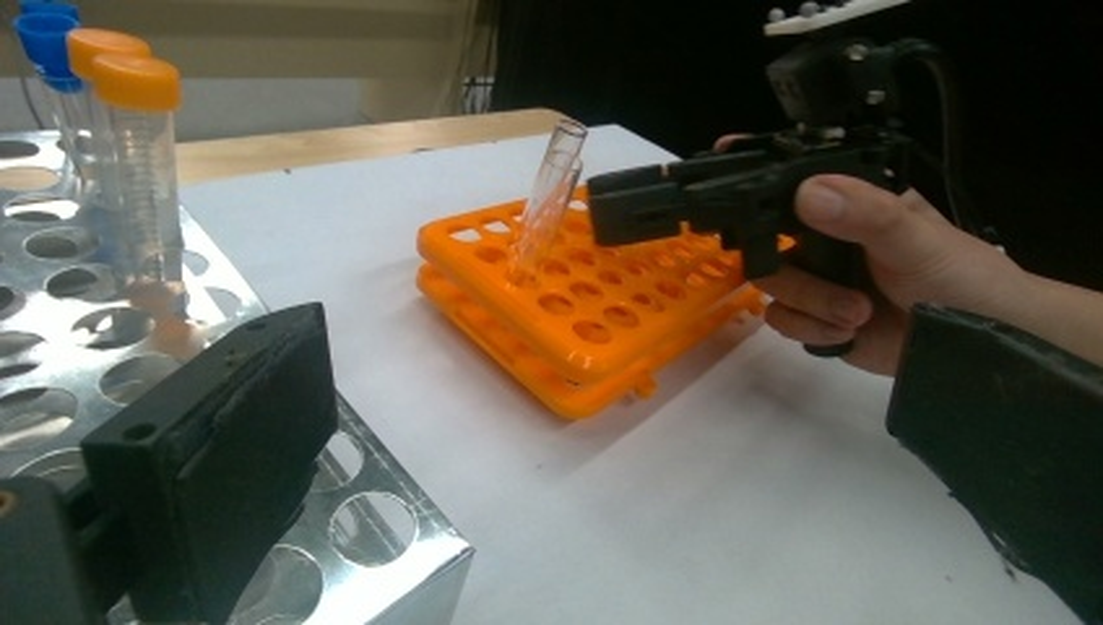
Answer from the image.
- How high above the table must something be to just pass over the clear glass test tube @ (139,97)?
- ~128 millimeters
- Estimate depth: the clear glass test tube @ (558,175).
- ~229 millimeters
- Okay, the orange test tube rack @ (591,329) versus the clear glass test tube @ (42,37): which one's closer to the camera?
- The clear glass test tube
